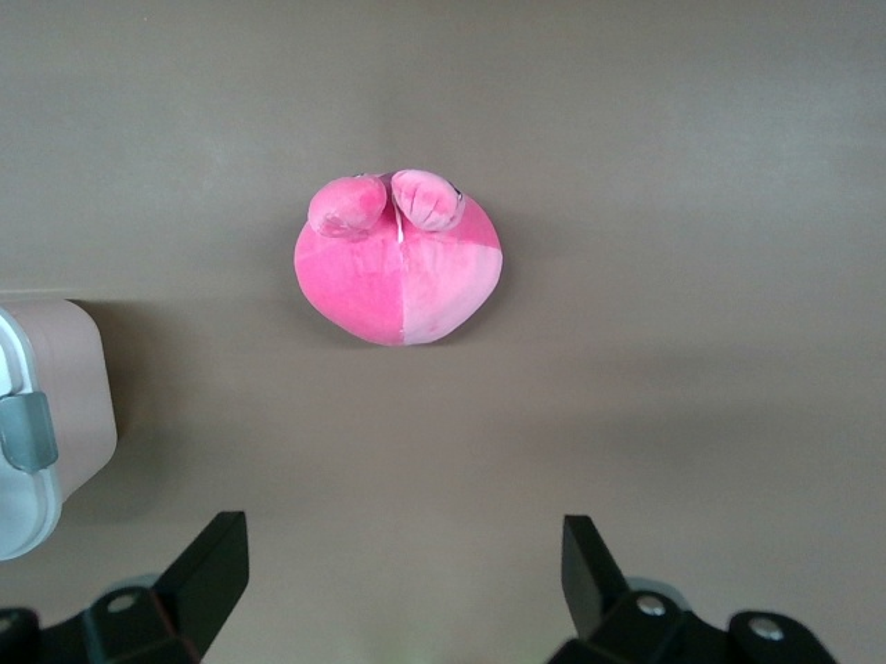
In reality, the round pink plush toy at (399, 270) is 18.4 centimetres wide.
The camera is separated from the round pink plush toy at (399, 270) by 41.7 centimetres.
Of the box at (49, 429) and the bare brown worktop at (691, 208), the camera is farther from the bare brown worktop.
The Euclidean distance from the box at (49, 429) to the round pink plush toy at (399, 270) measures 32.3 centimetres.
